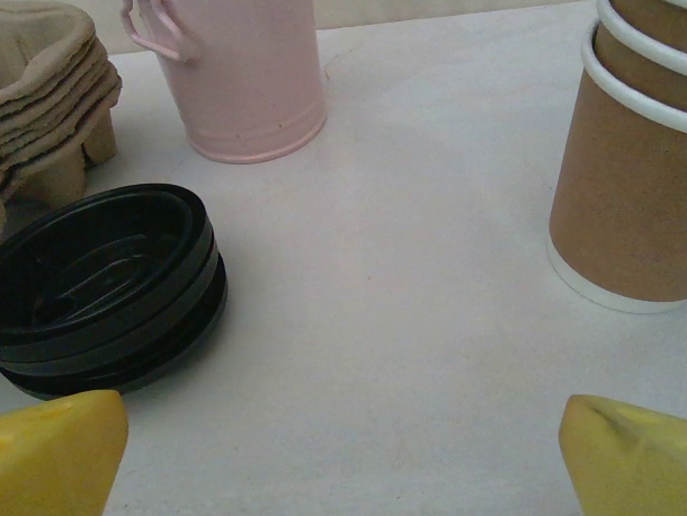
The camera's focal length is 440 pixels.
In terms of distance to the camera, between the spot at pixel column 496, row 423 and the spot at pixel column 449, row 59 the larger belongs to the spot at pixel column 449, row 59.
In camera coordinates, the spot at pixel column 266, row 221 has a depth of 9.0 in.
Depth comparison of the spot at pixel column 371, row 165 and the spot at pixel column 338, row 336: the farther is the spot at pixel column 371, row 165.
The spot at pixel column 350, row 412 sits 6.4 in from the camera.
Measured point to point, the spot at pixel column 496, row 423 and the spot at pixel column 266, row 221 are 5.6 in apart.
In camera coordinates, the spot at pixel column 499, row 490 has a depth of 5.6 in.
